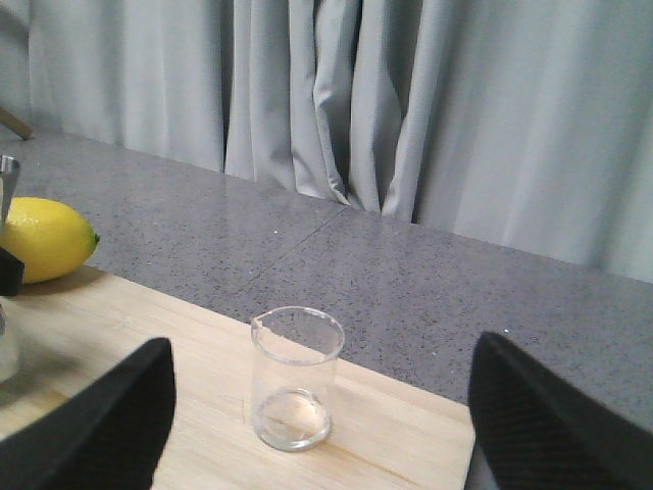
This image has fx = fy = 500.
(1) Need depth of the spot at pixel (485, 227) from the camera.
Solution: 0.617 metres
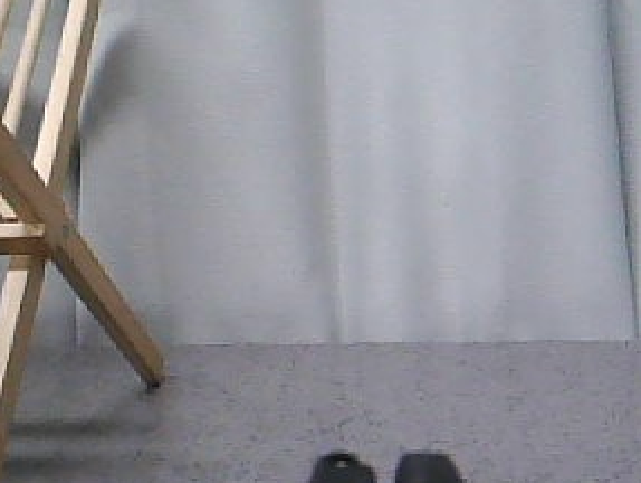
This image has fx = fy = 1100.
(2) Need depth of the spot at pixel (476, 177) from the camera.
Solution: 0.704 metres
